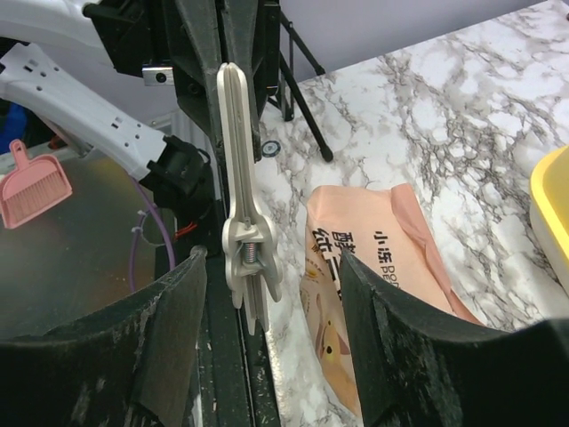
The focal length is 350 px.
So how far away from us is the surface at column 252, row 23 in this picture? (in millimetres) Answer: Approx. 157 millimetres.
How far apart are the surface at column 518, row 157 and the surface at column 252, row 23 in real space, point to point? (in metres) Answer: Approx. 0.52 metres.
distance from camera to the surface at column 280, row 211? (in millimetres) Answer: Approx. 572 millimetres.
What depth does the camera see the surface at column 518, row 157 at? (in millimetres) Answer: Approx. 526 millimetres.
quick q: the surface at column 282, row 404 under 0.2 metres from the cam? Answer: No.
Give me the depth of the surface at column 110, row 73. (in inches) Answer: Approx. 27 inches.
